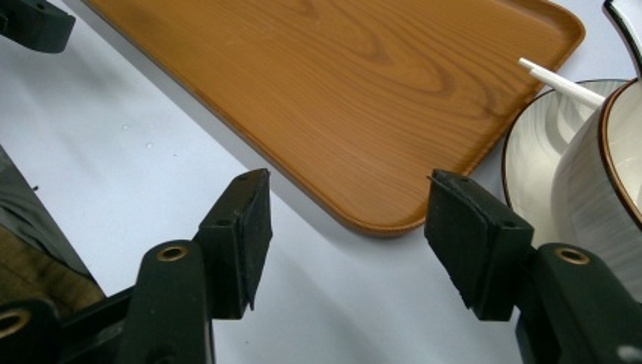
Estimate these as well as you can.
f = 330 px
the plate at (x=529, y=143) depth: 18 cm.
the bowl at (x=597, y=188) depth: 10 cm.
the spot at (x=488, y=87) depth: 22 cm.
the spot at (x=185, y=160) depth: 18 cm.
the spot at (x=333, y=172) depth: 18 cm.
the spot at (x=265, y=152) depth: 18 cm.
